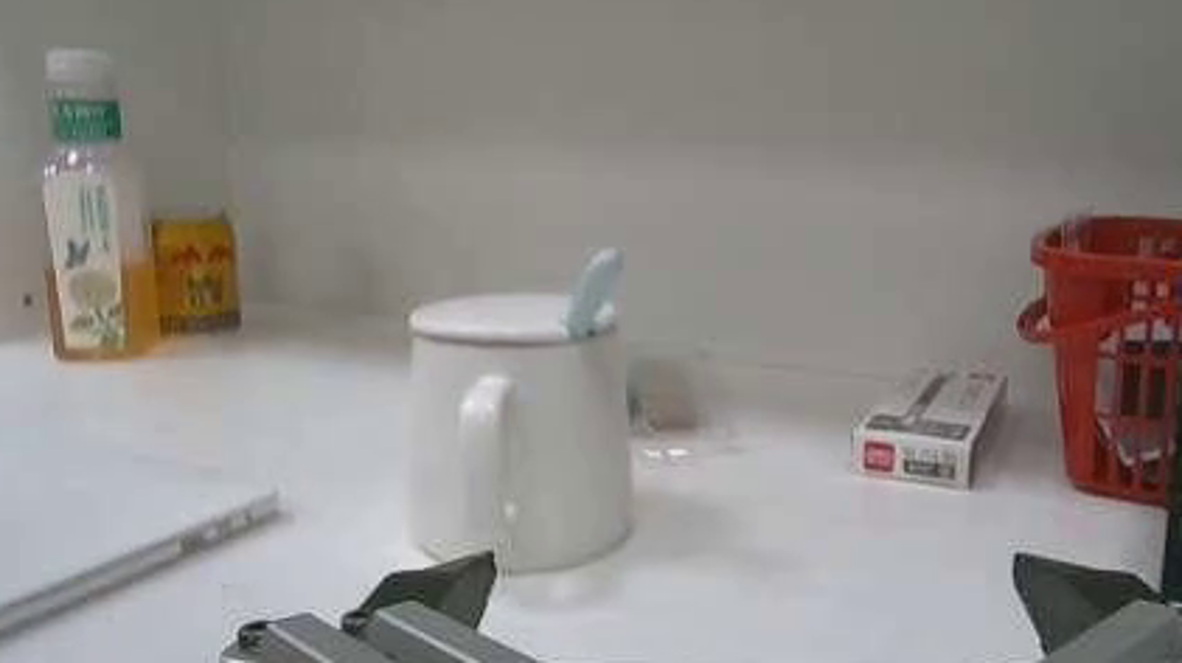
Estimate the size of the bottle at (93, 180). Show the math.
Real span ≈ 20.2 cm
Edges: (86, 52), (105, 358)
Span in pixels = √((105 - 86)² + (358 - 52)²) = 307 px
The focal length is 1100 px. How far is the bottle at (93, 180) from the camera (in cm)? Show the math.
Depth = focal length · real span / span in pixels = 1100 · 20.2 / 307 = 72.4 cm
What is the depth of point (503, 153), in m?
0.827
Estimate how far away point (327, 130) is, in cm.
90.2
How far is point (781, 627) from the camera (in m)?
0.389
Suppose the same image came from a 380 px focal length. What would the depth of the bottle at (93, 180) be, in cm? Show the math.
Depth = focal length · real span / span in pixels = 380 · 20.2 / 307 = 25.0 cm
